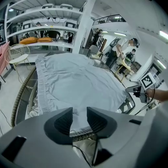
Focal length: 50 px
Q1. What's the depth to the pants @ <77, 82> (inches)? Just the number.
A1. 8.4

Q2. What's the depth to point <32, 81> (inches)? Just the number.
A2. 5.7

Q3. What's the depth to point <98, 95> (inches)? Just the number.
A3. 8.0

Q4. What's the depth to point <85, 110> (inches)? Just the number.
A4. 5.6

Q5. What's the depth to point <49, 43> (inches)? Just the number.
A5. 30.7

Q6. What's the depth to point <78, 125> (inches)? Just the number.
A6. 4.2

